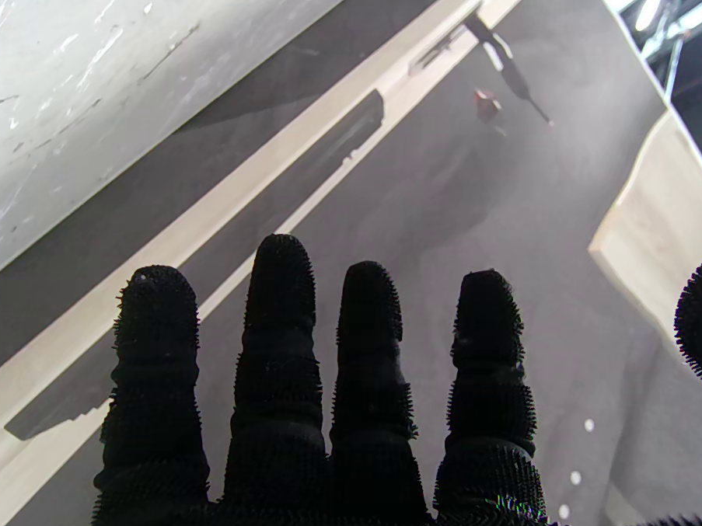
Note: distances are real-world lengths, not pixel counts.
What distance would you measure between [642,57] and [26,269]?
1261 mm

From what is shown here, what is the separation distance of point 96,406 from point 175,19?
0.354m

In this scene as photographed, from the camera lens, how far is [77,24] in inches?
10.12

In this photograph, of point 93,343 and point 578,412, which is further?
point 578,412

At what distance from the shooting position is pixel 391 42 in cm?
67.8

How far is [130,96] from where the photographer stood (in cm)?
36.9

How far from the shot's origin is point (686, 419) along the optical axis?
832 millimetres

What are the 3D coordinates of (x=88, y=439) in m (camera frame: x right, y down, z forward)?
(-0.246, 0.166, 0.406)

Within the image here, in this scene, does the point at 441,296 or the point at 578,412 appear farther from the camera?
the point at 578,412

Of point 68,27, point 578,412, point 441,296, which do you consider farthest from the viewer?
point 578,412

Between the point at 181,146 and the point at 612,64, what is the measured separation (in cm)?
93.5

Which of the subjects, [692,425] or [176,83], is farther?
[692,425]

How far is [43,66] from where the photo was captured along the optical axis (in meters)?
0.260

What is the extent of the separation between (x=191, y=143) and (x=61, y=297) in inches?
8.63

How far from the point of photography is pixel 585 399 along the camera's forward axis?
0.723m

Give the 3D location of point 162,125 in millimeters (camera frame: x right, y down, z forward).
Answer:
(-202, -148, 465)

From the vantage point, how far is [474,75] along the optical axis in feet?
2.433

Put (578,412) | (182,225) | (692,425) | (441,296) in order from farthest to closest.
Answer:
(692,425) > (578,412) > (441,296) > (182,225)

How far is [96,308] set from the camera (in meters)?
0.433

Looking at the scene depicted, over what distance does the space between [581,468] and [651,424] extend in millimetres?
217

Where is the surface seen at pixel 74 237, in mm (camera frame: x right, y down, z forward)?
(-278, -26, 438)

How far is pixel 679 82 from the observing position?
2.979m

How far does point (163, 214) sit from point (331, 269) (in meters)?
0.212
